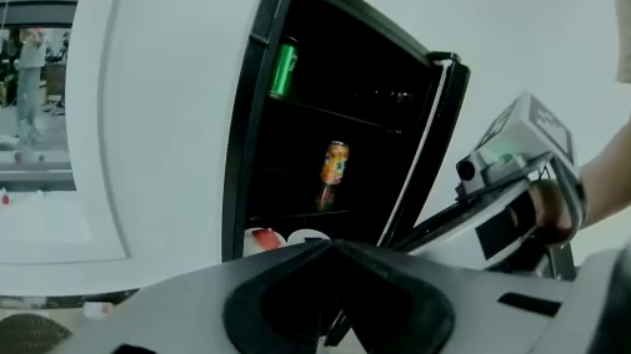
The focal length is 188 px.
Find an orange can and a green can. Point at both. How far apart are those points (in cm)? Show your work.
Orange can: pixel (332, 163), depth ≈ 49.7 cm
Green can: pixel (285, 69), depth ≈ 33.3 cm
Offset across the image ≈ 20.9 cm
Depth offset = 49.7 - 33.3 = 16.4 cm
Total distance = √(offset across the image² + depth offset²) = √(20.9² + 16.4²) = 26.6 cm
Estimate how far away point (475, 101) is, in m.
0.577
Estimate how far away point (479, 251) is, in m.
0.079
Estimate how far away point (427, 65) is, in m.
0.329
